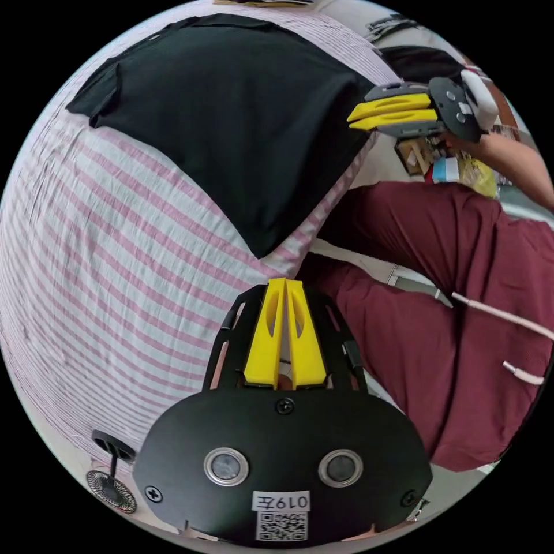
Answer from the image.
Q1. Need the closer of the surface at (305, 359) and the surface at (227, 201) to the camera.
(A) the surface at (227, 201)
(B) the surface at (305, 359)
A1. (B)

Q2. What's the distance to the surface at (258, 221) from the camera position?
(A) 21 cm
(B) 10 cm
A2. (A)

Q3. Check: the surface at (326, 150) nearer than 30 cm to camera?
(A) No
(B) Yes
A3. (B)

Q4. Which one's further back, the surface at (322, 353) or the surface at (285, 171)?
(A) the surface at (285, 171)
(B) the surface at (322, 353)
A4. (A)

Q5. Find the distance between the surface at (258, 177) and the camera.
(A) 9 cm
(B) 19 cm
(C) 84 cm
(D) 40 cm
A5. (B)

